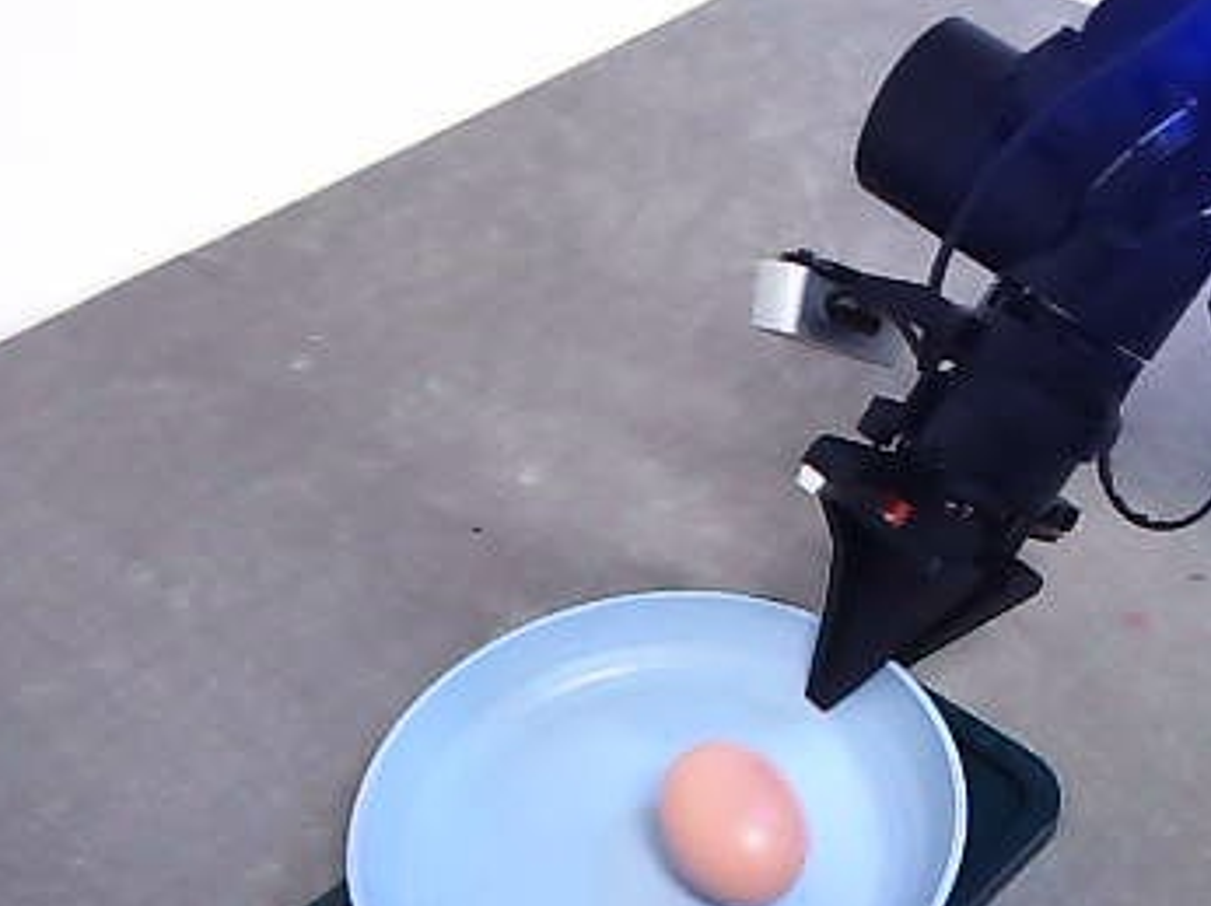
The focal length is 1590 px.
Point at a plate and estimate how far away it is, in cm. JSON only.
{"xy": [519, 900], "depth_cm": 53.6}
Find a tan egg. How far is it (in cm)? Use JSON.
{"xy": [736, 834], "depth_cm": 52.7}
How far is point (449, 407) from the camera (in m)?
0.75
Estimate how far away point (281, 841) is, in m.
0.56
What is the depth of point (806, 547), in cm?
67.4
